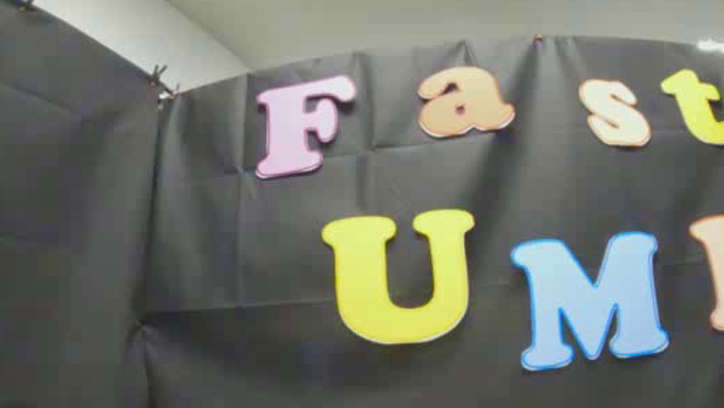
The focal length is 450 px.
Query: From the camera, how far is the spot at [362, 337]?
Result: Its depth is about 90.5 centimeters.
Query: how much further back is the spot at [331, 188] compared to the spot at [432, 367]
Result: The spot at [331, 188] is 21.5 centimeters farther back.
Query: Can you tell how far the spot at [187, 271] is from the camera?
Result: Roughly 105.7 centimeters.
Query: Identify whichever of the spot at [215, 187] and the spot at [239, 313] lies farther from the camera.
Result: The farther one is the spot at [215, 187].
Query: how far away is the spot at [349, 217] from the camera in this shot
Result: Close to 103.2 centimeters.
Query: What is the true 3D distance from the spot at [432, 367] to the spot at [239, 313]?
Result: Best guess: 47.2 centimeters.
